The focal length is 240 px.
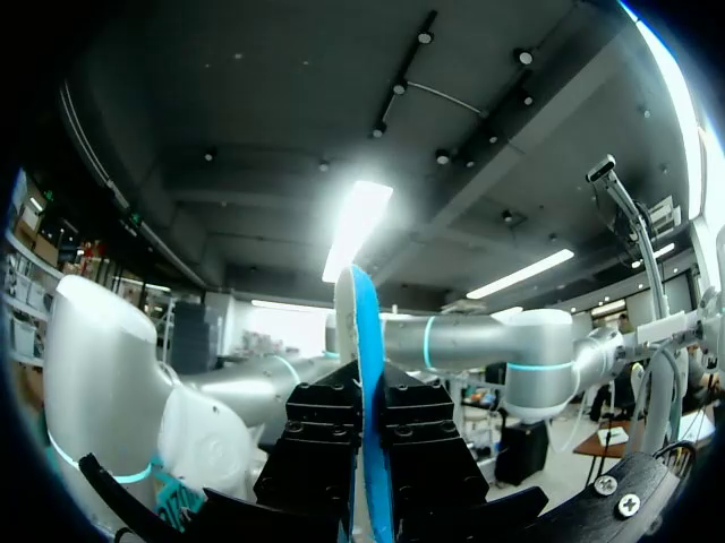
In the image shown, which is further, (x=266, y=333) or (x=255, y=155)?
(x=266, y=333)

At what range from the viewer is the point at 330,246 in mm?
4481

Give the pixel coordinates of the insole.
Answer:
(365, 338)

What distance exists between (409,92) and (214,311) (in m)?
2.359

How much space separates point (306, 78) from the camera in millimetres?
1417

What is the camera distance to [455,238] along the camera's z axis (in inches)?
130.90

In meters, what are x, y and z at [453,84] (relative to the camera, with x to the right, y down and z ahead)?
(0.679, -1.572, 1.368)

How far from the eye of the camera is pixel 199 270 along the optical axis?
439.6 centimetres

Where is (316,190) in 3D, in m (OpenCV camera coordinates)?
(-0.664, -1.105, 2.815)

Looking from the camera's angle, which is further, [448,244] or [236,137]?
[448,244]

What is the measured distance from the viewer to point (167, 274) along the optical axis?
4530 mm

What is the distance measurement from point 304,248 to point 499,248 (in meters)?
3.593

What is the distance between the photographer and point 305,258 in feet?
16.658

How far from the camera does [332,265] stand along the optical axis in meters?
3.246

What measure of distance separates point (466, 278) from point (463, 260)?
3.382ft

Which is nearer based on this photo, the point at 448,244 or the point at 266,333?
the point at 448,244

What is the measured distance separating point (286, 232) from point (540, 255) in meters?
4.693

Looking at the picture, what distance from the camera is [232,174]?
2.541 meters
